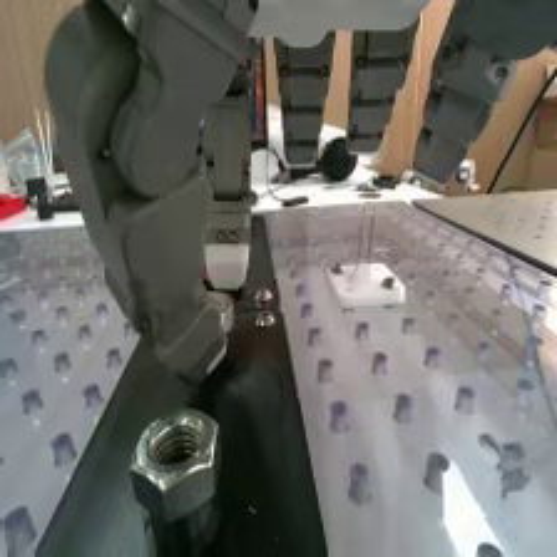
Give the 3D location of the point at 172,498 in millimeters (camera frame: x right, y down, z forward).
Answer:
(-23, 36, 72)

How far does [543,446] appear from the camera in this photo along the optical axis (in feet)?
0.354

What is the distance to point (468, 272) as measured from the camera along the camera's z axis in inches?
8.88

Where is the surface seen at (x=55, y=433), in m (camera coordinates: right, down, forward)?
(-0.082, 0.043, 0.123)

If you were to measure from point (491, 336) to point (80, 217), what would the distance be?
2.704ft

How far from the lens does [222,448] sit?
0.103 m

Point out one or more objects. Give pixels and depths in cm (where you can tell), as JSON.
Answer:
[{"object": "black strip", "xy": [277, 486], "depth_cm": 9.2}, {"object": "bearing", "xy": [175, 458]}]

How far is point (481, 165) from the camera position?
8.668 feet

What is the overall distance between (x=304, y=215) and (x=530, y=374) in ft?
0.884

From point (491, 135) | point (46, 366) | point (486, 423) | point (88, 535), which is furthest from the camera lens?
point (491, 135)

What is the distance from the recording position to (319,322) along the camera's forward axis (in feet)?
0.591

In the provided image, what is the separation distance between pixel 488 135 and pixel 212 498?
122.61 inches

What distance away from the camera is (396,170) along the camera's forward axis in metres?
2.504

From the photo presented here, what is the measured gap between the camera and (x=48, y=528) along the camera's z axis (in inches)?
3.31

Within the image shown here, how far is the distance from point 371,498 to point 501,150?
3.165 meters

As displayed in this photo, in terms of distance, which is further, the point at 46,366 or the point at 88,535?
the point at 46,366

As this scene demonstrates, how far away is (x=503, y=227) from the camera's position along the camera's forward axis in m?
0.315

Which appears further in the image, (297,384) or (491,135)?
(491,135)
